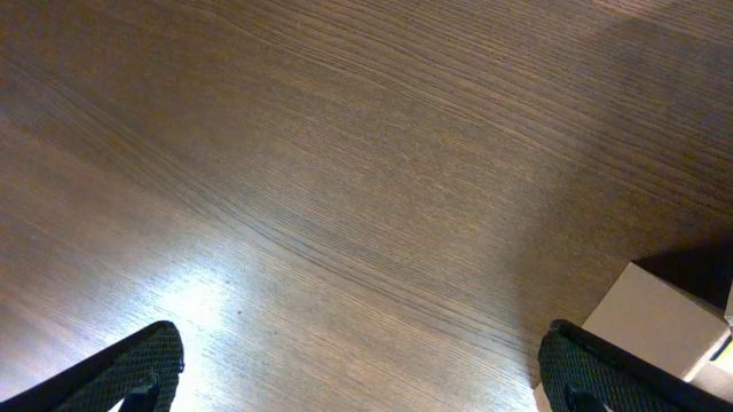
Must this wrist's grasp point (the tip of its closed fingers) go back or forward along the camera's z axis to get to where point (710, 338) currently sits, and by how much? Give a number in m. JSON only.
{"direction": "forward", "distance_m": 0.088}

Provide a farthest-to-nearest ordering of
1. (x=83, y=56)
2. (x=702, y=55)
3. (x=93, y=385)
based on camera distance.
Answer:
(x=83, y=56)
(x=702, y=55)
(x=93, y=385)

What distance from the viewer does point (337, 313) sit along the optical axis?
13.41 inches

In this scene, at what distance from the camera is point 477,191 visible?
0.970 ft

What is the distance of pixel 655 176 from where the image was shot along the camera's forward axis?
266mm

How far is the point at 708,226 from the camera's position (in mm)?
263

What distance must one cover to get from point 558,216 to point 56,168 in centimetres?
48.9

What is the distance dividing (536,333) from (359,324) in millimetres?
150

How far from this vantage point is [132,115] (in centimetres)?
35.7

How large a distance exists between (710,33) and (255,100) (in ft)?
1.106

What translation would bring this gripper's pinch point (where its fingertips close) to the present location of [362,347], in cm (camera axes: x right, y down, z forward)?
(-0.4, 9.5, 24.5)

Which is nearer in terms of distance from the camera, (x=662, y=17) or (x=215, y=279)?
(x=662, y=17)

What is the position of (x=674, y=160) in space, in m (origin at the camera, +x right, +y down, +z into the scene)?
(0.217, -0.033, 0.261)

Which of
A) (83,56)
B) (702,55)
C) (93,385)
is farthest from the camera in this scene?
(83,56)

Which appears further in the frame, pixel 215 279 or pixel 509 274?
pixel 215 279

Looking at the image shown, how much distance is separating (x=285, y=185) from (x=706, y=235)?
0.326 metres

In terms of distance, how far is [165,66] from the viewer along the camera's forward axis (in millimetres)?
341

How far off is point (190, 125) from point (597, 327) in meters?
0.379

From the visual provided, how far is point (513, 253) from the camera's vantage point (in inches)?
11.69

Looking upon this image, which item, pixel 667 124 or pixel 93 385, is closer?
pixel 93 385

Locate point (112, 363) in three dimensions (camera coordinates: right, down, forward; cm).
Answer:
(-4.9, 3.0, 7.0)

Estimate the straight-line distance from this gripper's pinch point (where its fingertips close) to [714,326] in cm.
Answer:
19.8

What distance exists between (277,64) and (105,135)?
19.8cm

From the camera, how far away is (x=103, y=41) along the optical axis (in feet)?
1.153

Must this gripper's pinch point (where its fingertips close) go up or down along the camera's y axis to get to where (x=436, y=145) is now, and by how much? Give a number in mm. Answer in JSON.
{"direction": "up", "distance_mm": 82}

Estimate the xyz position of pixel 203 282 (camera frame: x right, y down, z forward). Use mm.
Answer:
(-164, 75, 369)

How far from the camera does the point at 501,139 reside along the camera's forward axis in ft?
0.936
